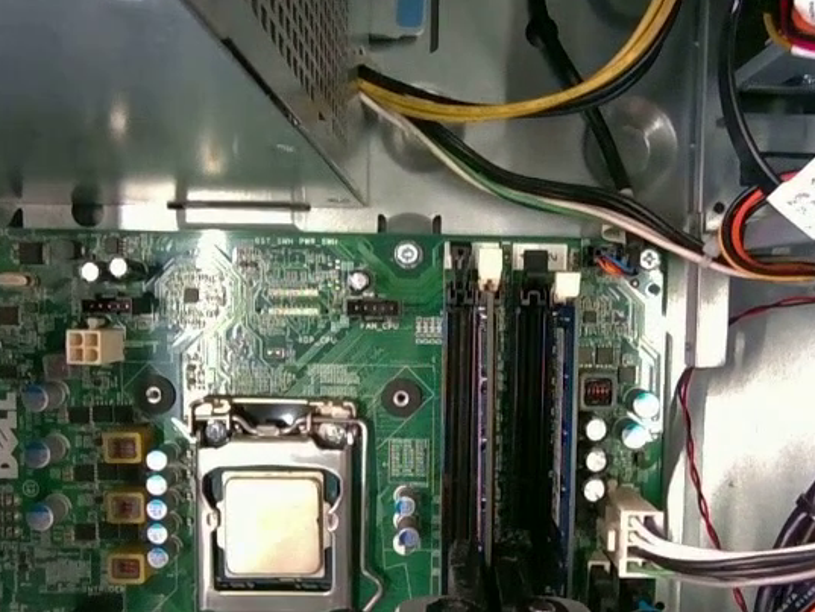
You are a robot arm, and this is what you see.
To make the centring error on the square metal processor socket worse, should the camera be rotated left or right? right
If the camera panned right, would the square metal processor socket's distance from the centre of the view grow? yes
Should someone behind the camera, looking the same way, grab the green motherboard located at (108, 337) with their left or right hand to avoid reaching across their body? left
